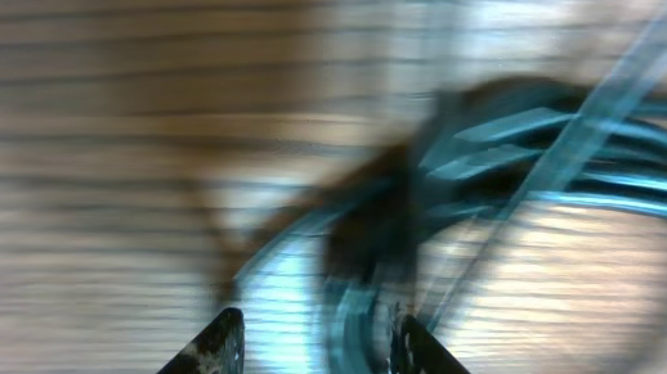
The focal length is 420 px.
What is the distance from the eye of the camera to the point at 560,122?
0.088 metres

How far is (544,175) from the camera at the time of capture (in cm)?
9.4

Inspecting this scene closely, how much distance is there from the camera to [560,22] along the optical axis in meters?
0.078

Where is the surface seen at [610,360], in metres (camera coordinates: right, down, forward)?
(0.086, 0.054, 0.130)

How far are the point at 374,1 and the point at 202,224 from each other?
58mm

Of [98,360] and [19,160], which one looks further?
[98,360]

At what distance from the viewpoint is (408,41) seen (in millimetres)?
77

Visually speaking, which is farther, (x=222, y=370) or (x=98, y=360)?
(x=98, y=360)

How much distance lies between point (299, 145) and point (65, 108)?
45 millimetres

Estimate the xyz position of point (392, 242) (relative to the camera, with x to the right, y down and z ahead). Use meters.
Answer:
(0.014, 0.013, 0.100)

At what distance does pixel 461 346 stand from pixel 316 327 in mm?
43

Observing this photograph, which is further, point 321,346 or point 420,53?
point 321,346

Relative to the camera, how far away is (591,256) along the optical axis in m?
0.108

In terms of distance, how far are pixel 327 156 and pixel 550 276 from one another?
6.9 cm

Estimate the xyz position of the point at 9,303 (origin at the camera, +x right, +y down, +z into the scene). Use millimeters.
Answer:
(-78, 28, 99)

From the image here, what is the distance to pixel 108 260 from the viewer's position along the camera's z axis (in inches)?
3.74

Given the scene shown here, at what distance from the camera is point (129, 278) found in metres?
0.098

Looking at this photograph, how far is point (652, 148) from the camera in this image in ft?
0.306

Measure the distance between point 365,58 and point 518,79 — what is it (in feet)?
0.102

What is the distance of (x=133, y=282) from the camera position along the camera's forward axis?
9.9 centimetres

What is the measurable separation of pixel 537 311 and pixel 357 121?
0.077 meters
